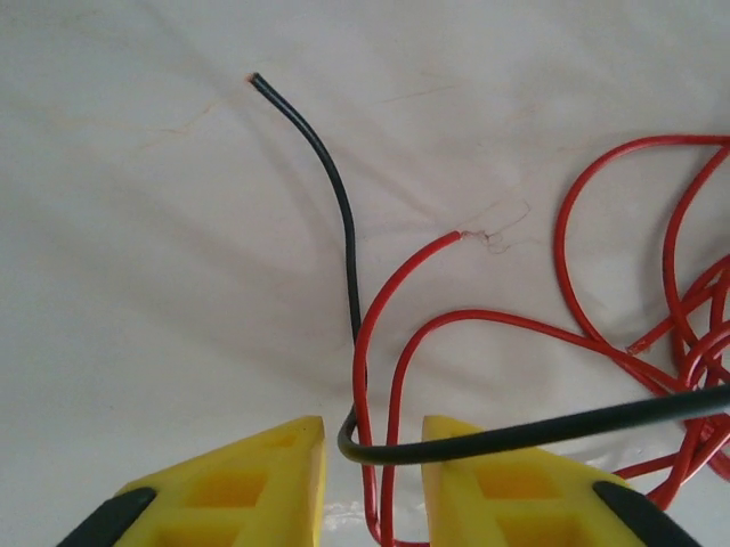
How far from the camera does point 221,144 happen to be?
0.484 feet

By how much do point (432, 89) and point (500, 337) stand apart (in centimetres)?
8.4

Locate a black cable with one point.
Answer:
[345, 217]

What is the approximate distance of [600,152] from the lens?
0.15 metres

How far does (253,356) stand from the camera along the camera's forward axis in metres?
0.15

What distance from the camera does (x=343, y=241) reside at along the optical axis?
0.480ft

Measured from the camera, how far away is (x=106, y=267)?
147 millimetres

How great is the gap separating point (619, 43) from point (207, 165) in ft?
0.47

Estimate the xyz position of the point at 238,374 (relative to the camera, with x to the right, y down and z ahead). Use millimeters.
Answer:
(-41, 33, 146)

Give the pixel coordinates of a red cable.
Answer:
[394, 285]

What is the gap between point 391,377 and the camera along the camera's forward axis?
0.15 m

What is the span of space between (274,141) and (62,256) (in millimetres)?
80

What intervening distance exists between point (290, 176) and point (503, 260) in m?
0.07

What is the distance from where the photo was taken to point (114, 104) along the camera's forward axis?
148 mm

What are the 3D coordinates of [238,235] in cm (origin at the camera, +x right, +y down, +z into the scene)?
(-4.1, -1.2, 14.7)

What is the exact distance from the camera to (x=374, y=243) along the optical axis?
0.15m
